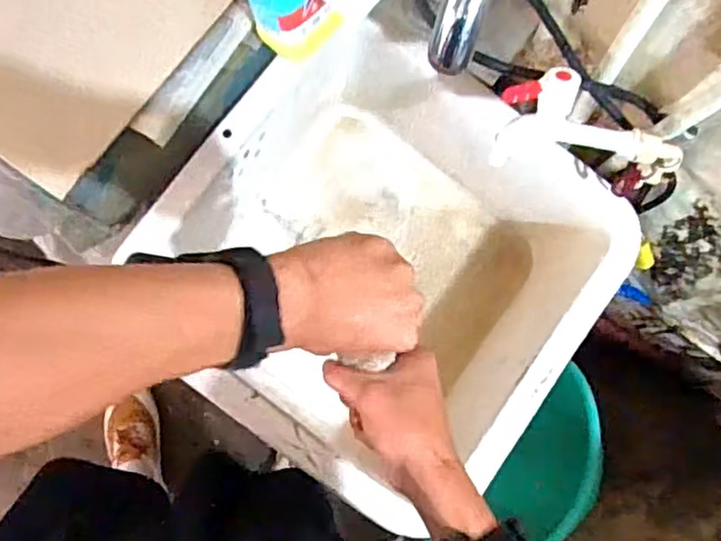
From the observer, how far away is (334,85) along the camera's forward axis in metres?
0.82

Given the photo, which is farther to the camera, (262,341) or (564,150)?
(564,150)

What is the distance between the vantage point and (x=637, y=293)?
3.481 feet

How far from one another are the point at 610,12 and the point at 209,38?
1.257 ft

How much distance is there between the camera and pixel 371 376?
46.3cm

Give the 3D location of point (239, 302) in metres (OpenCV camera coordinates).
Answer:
(-0.061, 0.016, 0.336)

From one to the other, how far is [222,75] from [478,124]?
307 mm

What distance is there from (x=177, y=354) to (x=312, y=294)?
0.326ft

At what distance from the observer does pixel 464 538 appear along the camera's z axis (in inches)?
16.22

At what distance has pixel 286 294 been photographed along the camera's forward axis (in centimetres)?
36.3

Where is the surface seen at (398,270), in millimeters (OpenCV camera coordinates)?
(25, 0, 435)

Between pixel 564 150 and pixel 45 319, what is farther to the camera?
pixel 564 150

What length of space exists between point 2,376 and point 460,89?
607mm

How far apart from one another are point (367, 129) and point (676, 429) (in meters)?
0.78

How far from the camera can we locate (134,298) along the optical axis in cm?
28.0

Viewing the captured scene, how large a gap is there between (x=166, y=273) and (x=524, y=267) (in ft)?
2.19

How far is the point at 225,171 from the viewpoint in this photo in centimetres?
71.5

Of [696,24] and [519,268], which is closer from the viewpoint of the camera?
[696,24]

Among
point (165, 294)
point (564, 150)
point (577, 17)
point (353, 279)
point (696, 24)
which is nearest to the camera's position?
point (165, 294)

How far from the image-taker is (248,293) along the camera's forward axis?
0.34 metres

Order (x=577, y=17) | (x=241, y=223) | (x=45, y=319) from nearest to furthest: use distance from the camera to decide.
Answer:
(x=45, y=319) < (x=577, y=17) < (x=241, y=223)

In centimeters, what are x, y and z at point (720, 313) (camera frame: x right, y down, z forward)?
(52.1, 6.3, 95.4)

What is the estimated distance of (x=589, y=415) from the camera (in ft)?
3.02
